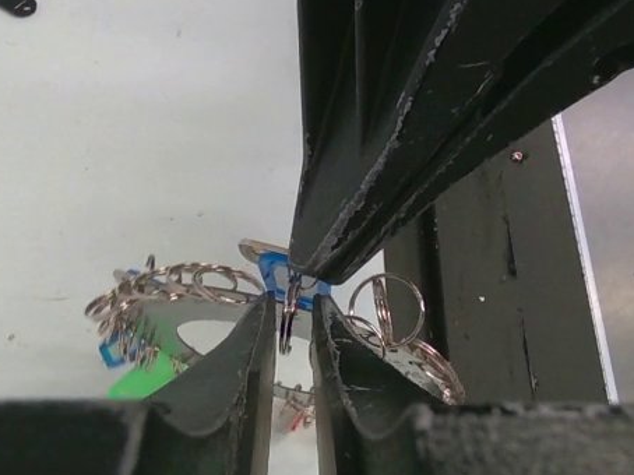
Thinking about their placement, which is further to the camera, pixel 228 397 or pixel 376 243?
pixel 376 243

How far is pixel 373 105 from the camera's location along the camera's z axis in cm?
11.5

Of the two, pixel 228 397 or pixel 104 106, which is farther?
pixel 104 106

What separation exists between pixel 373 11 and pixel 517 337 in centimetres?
33.5

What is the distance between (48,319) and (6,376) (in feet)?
0.14

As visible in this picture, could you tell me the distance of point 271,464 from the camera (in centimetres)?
33.8

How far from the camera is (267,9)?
1.556 ft

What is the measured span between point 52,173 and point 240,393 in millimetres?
353

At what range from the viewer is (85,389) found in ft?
1.09

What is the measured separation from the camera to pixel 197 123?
0.42 m

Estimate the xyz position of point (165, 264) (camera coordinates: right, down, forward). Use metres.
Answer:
(-0.105, 0.019, 0.374)

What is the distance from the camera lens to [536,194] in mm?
446

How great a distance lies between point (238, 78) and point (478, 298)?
25.4 centimetres

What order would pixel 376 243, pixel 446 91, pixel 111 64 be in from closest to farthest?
pixel 446 91 < pixel 376 243 < pixel 111 64

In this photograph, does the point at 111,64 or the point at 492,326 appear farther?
the point at 111,64

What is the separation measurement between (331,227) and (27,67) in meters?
0.38

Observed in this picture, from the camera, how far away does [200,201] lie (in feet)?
1.30

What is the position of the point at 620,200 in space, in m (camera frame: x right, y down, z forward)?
(0.256, -0.031, 0.467)

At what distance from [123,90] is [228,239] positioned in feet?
0.48

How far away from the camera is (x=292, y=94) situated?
446 mm

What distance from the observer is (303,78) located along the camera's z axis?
0.14 metres

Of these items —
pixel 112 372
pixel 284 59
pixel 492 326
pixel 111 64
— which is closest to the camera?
pixel 112 372

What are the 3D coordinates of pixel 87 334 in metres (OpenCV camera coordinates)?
(-0.148, 0.062, 0.345)
